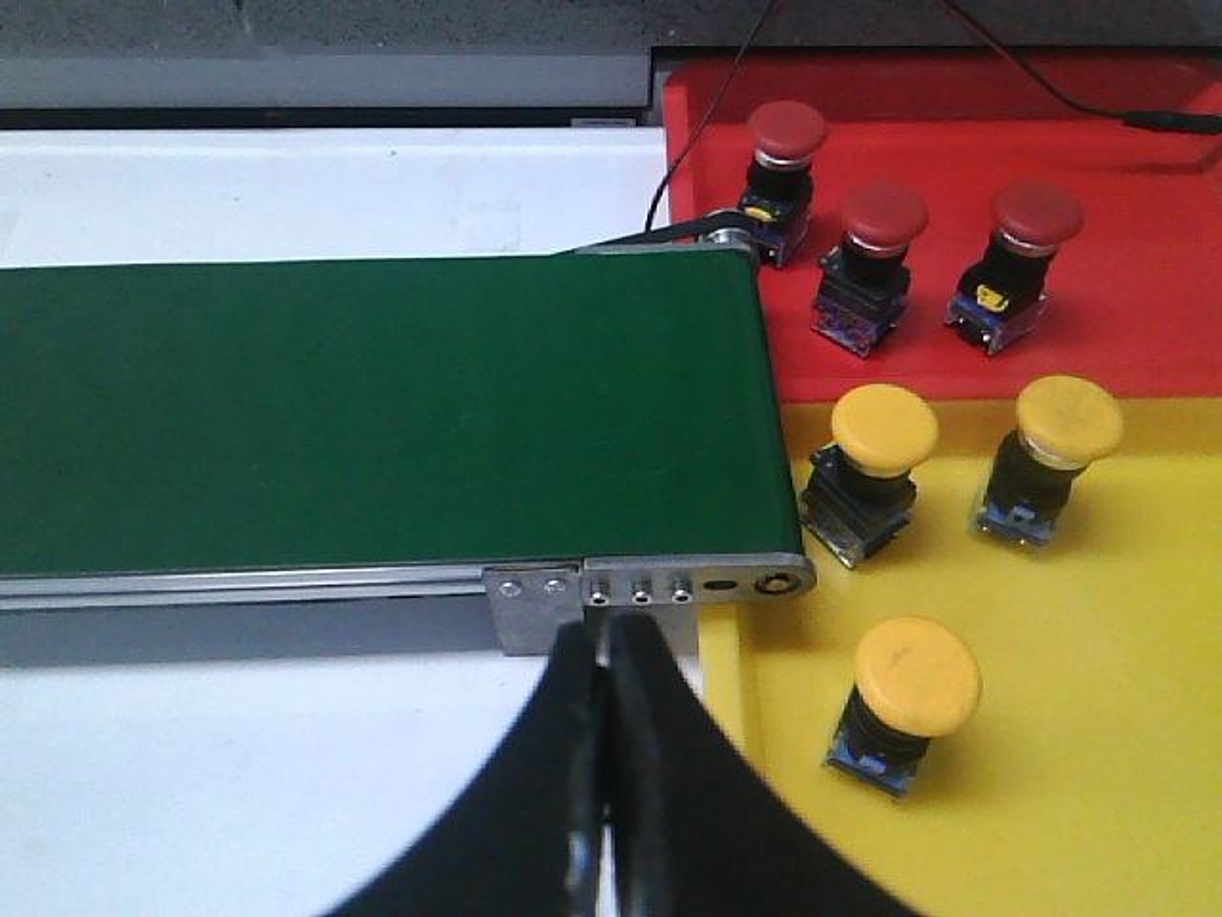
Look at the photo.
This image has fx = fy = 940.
What displacement of the yellow tray at (1072, 801), in camera-frame left/right, up/down and forward/back, would make it coincide with the yellow button at (919, 673)? Report lengths in cm. Count right and down and forward as positive. (-6.9, -5.7, -4.8)
For the yellow button at (919, 673) to reach the red button at (1037, 211), which vertical direction in the image does it need to move? up
Using the yellow tray at (1072, 801) as the baseline, is the red tray at (951, 125) farther from the camera or closer to it? farther
Does the red tray at (951, 125) need to move down or up in the image so that it reaches the yellow tray at (1072, 801)? down
Is the red button at (1037, 211) less than 7 cm wide from edge to edge? Answer yes or no. yes
what sideways direction should the red button at (1037, 211) move in to be centred in the image horizontally? left
